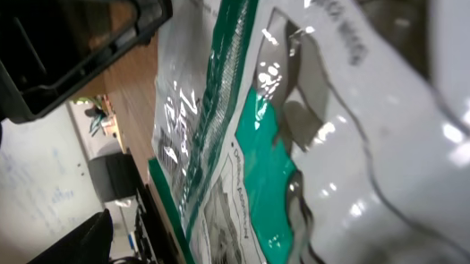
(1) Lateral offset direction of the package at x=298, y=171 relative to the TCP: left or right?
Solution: right
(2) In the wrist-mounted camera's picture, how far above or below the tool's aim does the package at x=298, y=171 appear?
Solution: up by 0.9in
